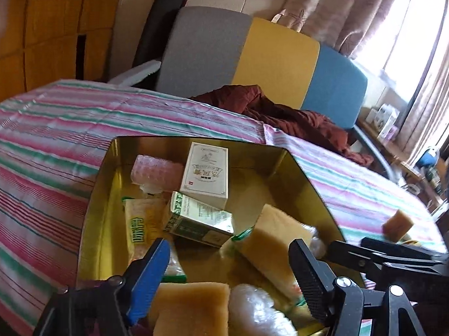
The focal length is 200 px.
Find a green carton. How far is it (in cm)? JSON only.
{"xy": [199, 221], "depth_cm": 19.0}
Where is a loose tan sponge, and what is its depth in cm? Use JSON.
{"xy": [397, 226], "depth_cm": 33.4}
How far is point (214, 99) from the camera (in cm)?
58.6
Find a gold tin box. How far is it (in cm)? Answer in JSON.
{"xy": [298, 171], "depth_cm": 30.0}
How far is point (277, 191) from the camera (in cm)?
32.5
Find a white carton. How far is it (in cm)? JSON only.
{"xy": [205, 179], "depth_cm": 22.6}
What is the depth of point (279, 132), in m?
0.512
